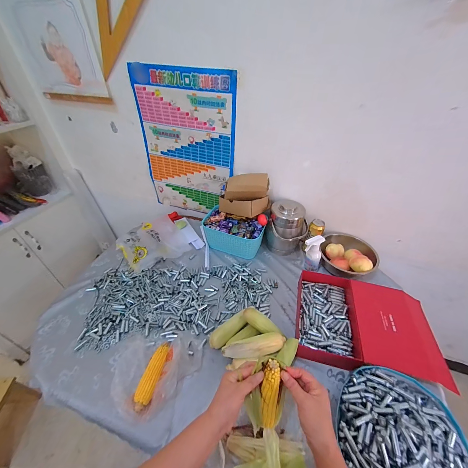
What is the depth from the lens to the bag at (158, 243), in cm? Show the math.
Opposite edges: (127, 262), (181, 230)
Physical size parallel to the image plane ≈ 29.8 cm
Size in pixels = √((181 - 127)² + (262 - 230)²) = 63 px
Focal length ≈ 210 px
Depth = focal length · physical size / size in pixels = 210 · 29.8 / 63 = 99.3 cm
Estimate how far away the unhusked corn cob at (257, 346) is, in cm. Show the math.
Opposite edges: (224, 356), (285, 338)
Physical size parallel to the image plane ≈ 19.1 cm
Size in pixels = √((285 - 224)² + (356 - 338)²) = 64 px
Depth = focal length · physical size / size in pixels = 210 · 19.1 / 64 = 62.7 cm
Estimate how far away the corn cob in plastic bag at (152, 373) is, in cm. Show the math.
Opposite edges: (164, 342), (136, 412)
Physical size parallel to the image plane ≈ 21.5 cm
Size in pixels = √((164 - 136)² + (412 - 342)²) = 75 px
Depth = focal length · physical size / size in pixels = 210 · 21.5 / 75 = 60.2 cm
